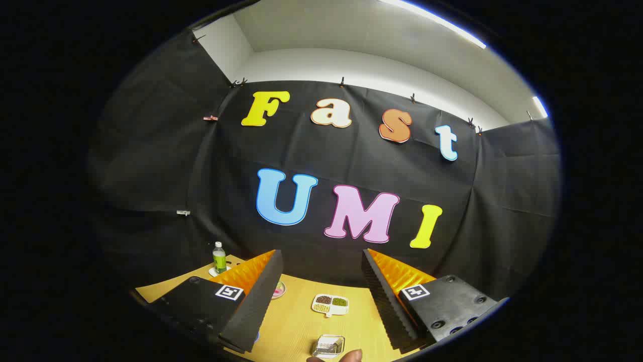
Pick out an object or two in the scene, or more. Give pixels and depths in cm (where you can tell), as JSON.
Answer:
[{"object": "clear glass-like tray", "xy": [328, 346]}, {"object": "wooden counter", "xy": [296, 321]}, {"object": "small divided dish", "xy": [330, 304], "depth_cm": 53.5}, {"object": "small plastic bottle", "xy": [218, 257], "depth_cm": 56.4}, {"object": "small round dish", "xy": [279, 289]}]

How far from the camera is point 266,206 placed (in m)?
0.84

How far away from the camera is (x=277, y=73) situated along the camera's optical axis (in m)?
0.93

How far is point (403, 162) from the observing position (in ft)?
2.56

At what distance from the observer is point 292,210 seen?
2.701 ft

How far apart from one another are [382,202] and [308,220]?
0.38m

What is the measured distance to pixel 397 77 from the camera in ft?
2.74

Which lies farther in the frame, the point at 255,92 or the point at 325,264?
the point at 255,92

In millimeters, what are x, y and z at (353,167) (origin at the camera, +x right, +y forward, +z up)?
(142, 803, 114)

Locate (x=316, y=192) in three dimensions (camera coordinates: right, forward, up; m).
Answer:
(-0.045, 0.815, -0.026)

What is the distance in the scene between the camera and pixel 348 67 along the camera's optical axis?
34.43 inches

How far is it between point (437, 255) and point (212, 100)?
1.90 metres

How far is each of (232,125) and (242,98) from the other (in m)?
0.26

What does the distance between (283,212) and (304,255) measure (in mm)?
288

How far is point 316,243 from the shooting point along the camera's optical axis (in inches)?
31.69

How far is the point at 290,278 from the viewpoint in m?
0.75

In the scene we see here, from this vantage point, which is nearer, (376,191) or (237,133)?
(376,191)
